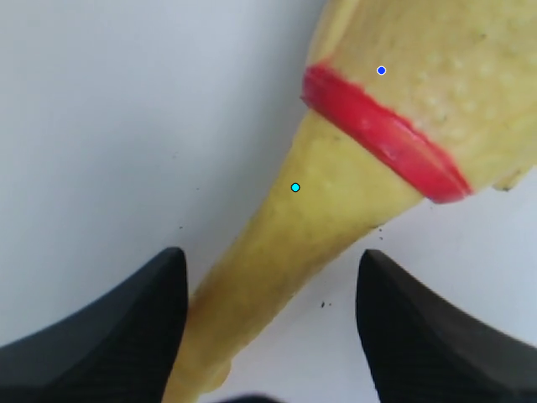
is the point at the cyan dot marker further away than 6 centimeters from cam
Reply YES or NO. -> YES.
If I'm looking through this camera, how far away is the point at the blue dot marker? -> 9 centimeters.
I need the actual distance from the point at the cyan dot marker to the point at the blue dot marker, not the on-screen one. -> 3 centimeters.
